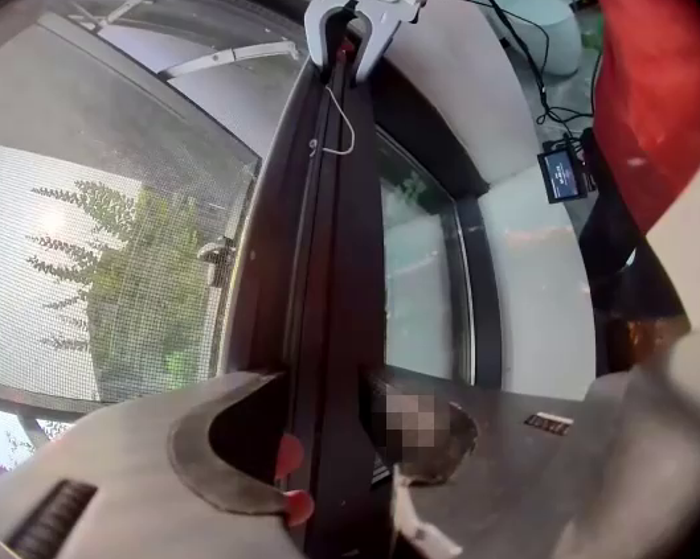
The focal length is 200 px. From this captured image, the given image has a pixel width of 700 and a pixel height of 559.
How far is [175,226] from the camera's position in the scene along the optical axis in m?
0.321

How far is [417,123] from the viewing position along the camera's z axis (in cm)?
41.7

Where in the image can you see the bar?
(323,259)

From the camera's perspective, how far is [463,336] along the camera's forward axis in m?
0.570

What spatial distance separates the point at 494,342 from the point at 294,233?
26.01 inches

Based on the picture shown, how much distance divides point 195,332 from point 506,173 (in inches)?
39.78

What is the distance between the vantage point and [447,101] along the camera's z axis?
363mm

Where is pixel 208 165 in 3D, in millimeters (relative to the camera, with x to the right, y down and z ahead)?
(-351, -285, 385)

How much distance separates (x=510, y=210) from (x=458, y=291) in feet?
1.078

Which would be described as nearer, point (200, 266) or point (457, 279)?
point (200, 266)

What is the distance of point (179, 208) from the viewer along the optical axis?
12.91 inches

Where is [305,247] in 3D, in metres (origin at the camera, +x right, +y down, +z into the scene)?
(-0.026, -0.018, 0.113)

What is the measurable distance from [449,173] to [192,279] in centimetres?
76.6

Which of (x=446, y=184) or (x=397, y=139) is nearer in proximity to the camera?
(x=397, y=139)

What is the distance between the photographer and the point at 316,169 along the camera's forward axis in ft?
0.412

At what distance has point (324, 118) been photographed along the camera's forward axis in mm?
138

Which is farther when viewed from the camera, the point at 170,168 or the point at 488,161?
the point at 488,161

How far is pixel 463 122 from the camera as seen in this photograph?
41.0 cm
